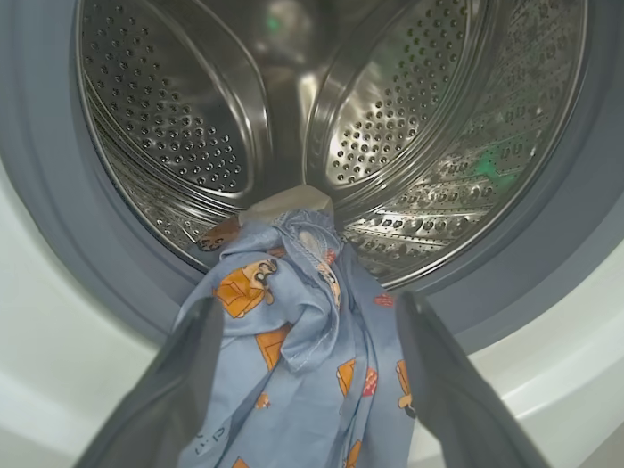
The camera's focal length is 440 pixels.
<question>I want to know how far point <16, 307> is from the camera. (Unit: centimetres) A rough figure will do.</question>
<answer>about 20 centimetres</answer>
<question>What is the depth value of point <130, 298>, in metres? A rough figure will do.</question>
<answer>about 0.21 metres</answer>
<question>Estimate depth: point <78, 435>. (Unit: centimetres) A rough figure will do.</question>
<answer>about 24 centimetres</answer>
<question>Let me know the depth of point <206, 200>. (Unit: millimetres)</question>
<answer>about 606 millimetres</answer>
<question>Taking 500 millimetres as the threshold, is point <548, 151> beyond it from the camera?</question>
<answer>nope</answer>
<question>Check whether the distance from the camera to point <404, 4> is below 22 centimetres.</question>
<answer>nope</answer>
